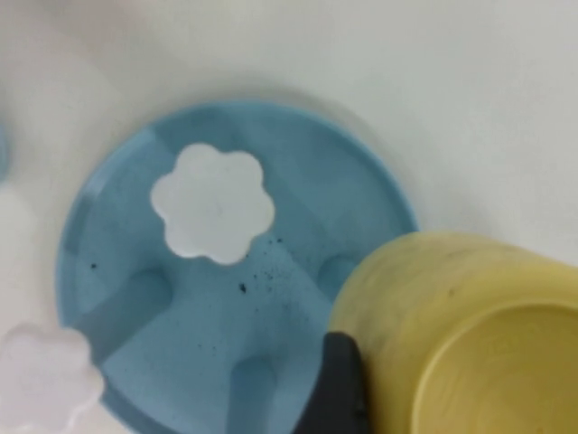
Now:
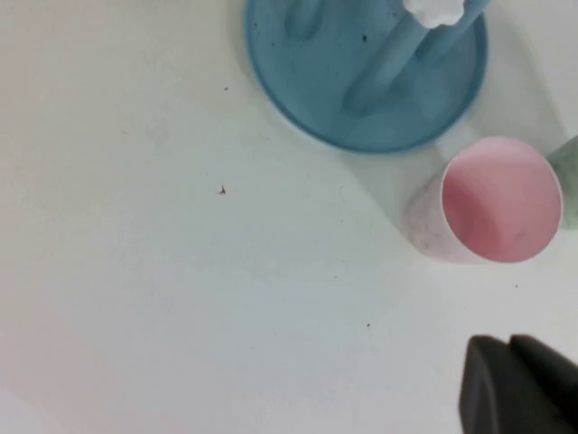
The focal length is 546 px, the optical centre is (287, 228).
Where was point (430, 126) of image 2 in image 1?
hidden
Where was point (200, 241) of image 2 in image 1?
out of view
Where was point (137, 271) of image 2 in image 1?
out of view
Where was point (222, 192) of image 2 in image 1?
out of view
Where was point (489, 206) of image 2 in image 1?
out of view
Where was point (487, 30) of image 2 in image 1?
[421, 210]
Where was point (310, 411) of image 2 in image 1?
out of view
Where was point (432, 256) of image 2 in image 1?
out of view
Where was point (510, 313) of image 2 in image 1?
out of view
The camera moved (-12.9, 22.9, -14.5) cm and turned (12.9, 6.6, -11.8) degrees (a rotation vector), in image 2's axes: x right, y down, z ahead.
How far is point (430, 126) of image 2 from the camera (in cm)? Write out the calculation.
Match in image 1: hidden, so can't triangulate
Estimated depth ≈ 42.4 cm
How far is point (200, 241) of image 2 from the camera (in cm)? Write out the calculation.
Match in image 1: out of view, so can't triangulate
Estimated depth ≈ 38.3 cm
